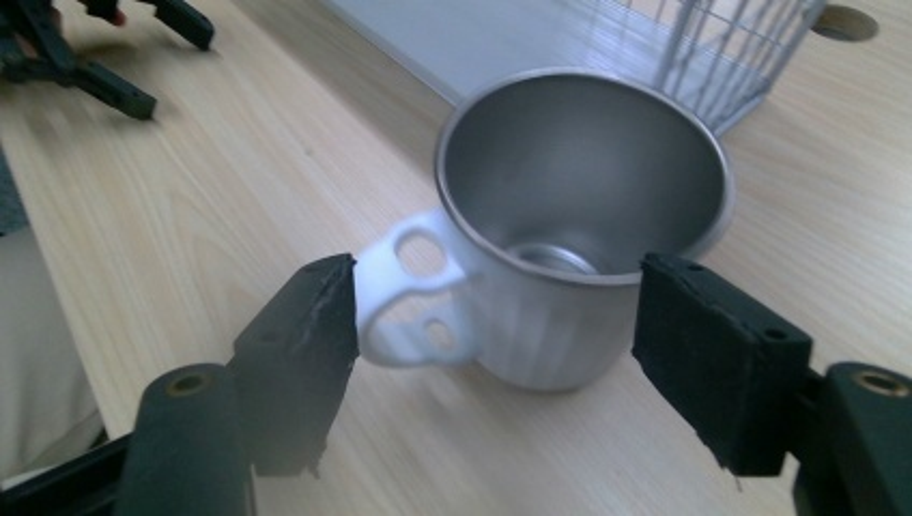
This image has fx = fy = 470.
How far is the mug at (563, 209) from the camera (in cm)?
18.4
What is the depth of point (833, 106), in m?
0.292
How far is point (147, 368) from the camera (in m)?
0.213
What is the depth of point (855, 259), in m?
0.231
